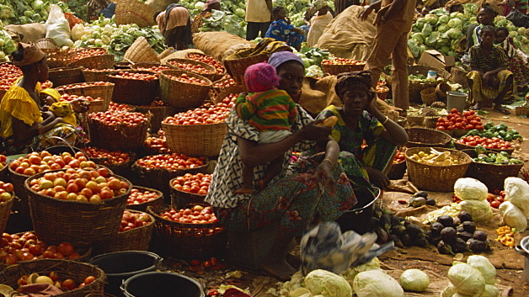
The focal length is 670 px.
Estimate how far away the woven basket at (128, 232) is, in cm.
405.5
